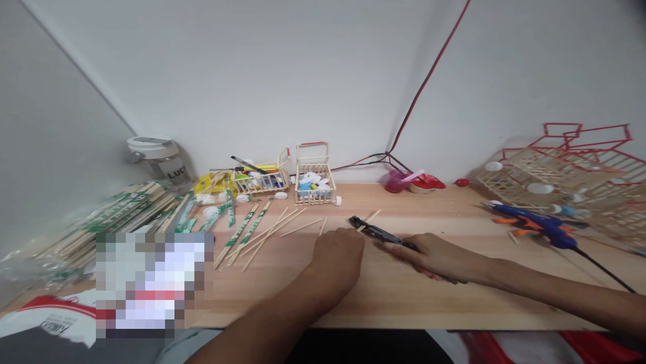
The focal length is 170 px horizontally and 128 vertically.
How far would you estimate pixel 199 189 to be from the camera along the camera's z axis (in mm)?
393

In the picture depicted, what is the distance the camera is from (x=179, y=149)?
1.237 ft

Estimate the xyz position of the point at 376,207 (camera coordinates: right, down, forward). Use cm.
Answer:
(13.5, 8.7, 44.7)

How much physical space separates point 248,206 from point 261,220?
0.223 ft

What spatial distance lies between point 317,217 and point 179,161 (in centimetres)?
39.3

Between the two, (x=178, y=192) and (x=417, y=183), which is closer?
(x=178, y=192)

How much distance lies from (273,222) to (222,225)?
0.109 metres

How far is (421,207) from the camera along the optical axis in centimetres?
46.9

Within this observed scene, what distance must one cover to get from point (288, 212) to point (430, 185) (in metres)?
0.419

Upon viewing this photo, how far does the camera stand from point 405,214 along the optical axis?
432mm

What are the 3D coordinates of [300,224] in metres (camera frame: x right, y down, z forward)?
(-0.051, 0.125, 0.369)

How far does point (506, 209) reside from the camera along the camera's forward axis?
1.436ft

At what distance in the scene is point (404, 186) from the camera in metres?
0.502

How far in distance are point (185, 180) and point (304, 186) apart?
33.3 centimetres

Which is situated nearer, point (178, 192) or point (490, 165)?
point (178, 192)

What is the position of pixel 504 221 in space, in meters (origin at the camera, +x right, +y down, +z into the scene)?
(0.417, 0.121, 0.441)

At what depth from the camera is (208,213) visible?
361mm

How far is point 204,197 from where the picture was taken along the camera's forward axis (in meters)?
0.385

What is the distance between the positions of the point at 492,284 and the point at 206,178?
57.4 cm

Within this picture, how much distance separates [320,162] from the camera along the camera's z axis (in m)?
0.461
